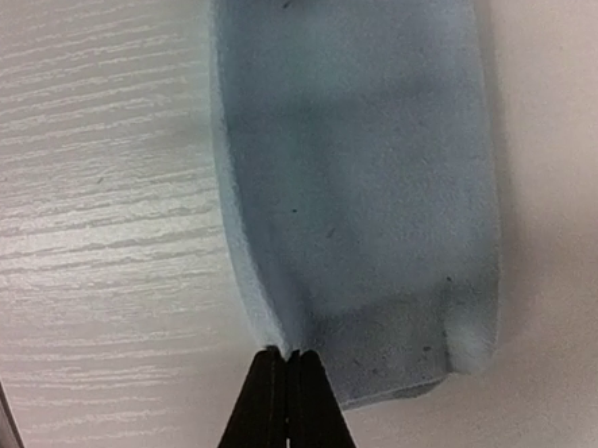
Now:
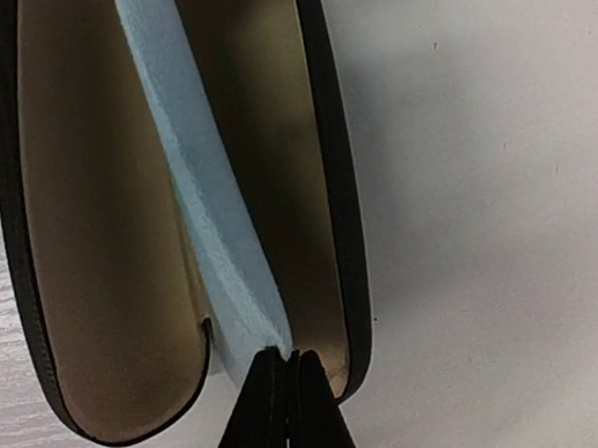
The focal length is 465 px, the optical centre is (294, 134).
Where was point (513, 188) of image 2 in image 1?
out of view
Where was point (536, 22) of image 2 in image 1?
out of view
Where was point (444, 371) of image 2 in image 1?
out of view
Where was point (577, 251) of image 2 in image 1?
out of view
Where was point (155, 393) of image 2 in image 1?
out of view
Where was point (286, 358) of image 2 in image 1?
on the gripper
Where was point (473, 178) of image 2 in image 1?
out of view
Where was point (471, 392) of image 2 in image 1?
out of view
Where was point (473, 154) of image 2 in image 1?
out of view
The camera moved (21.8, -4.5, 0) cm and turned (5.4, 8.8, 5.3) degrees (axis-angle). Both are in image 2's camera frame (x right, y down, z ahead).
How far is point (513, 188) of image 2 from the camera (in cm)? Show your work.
Same point in image 1: out of view, so can't triangulate
Depth by eye ≈ 17.8 cm
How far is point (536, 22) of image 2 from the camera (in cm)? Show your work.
Same point in image 1: out of view, so can't triangulate
Depth by eye ≈ 19.6 cm
